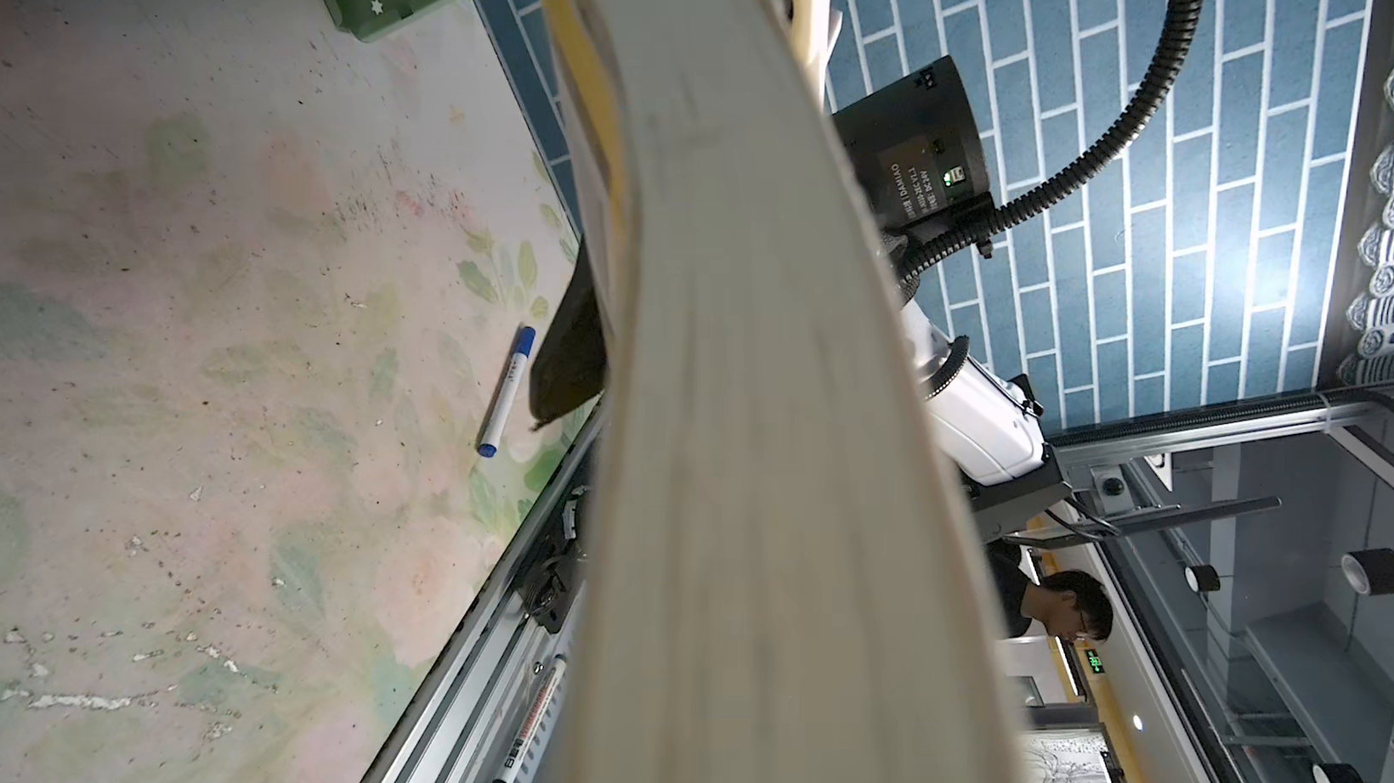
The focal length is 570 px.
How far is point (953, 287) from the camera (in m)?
0.730
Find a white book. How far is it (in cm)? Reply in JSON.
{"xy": [787, 680], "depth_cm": 5.1}
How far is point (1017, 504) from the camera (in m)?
0.393
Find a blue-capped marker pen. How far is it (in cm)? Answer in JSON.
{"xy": [504, 404], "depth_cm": 51.5}
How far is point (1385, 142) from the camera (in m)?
0.580
